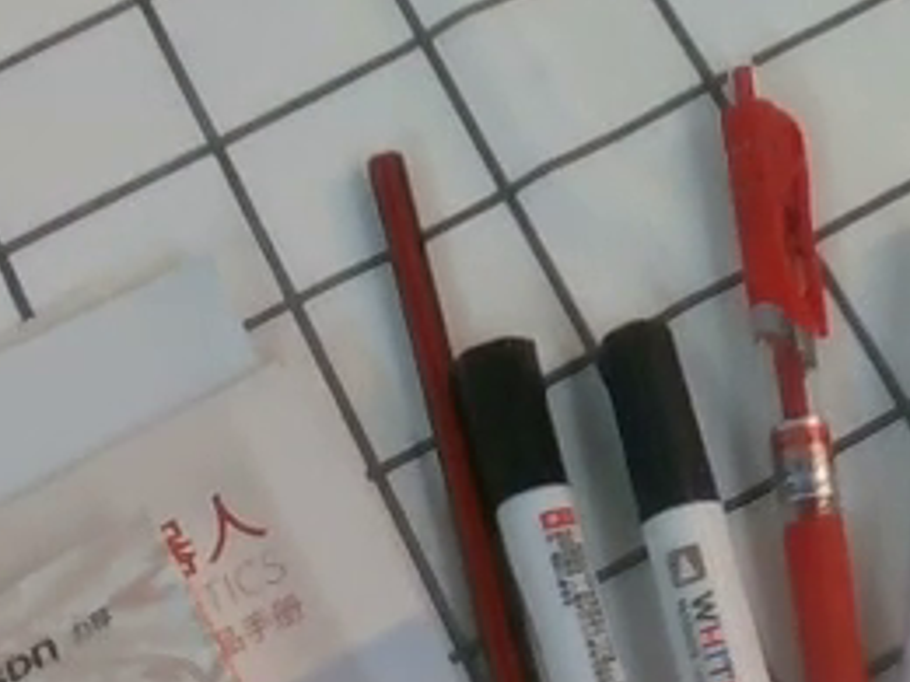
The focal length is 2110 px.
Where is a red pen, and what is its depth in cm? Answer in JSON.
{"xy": [771, 190], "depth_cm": 41.5}
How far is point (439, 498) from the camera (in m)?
0.407
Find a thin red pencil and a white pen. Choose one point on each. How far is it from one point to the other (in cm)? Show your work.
Thin red pencil: pixel (390, 176), depth ≈ 42.6 cm
White pen: pixel (694, 557), depth ≈ 38.4 cm
Difference in the image plane ≈ 9.2 cm
Depth difference = 42.6 - 38.4 = 4.2 cm
Total distance = √(difference in the image plane² + depth difference²) = √(9.2² + 4.2²) = 10.1 cm
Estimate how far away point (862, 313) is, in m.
0.415
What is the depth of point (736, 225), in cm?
41.6
